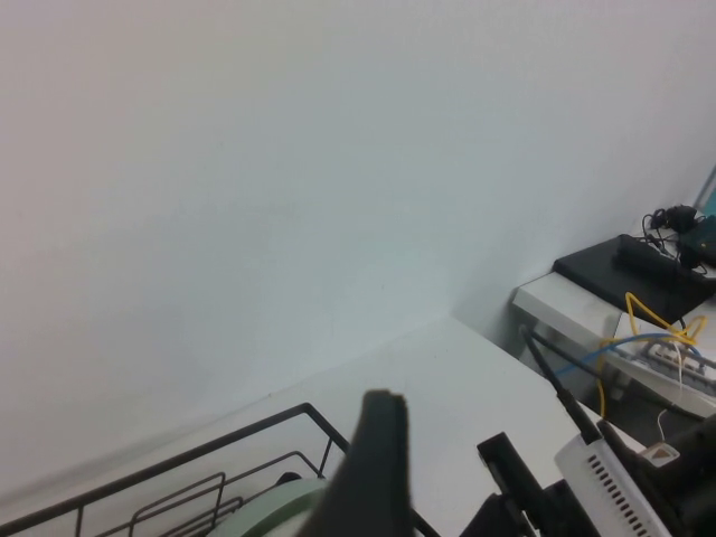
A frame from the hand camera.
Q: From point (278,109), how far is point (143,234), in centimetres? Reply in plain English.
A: As the crow flies, point (278,109) to point (143,234) is 14.4 centimetres.
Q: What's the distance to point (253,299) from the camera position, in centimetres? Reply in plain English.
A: The camera sees point (253,299) at a depth of 65.1 centimetres.
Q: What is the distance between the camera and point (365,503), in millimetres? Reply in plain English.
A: Measured from the camera, point (365,503) is 76 millimetres away.
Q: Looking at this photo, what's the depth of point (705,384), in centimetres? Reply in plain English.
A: In camera coordinates, point (705,384) has a depth of 95.7 centimetres.
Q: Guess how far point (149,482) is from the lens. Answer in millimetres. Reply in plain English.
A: From the viewpoint of this photo, point (149,482) is 657 millimetres away.
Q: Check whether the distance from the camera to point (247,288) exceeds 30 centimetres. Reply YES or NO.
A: YES
